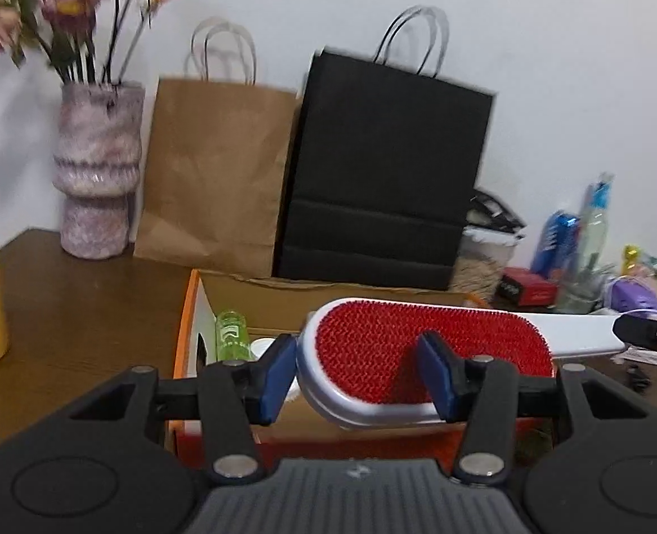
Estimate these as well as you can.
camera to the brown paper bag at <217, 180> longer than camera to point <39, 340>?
yes

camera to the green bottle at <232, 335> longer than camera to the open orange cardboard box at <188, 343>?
yes

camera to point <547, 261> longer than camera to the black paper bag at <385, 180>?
yes

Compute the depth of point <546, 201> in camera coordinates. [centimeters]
It's about 71.0 cm away.

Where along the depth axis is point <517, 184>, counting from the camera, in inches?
About 27.1 in from the camera.

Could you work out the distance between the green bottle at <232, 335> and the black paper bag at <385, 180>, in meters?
Around 0.287 m.

